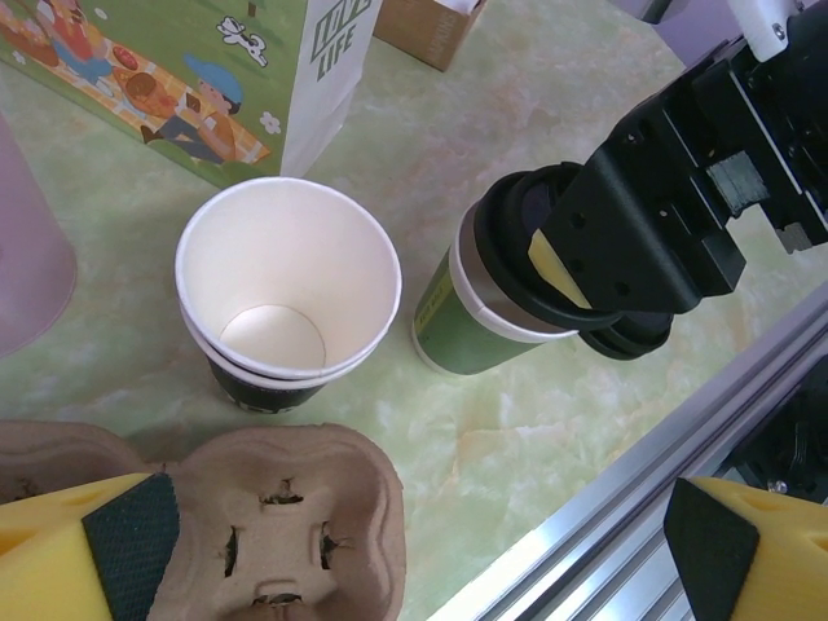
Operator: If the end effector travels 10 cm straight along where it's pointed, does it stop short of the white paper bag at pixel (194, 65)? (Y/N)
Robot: Y.
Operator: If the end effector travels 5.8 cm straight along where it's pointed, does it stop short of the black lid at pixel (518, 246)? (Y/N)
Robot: Y.
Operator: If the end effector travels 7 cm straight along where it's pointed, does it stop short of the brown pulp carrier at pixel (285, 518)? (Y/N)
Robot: Y.
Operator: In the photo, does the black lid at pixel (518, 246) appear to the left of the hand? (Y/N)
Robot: N.
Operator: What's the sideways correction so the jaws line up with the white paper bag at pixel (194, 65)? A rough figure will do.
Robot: 12 cm to the left.
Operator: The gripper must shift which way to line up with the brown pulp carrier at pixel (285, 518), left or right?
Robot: Left.
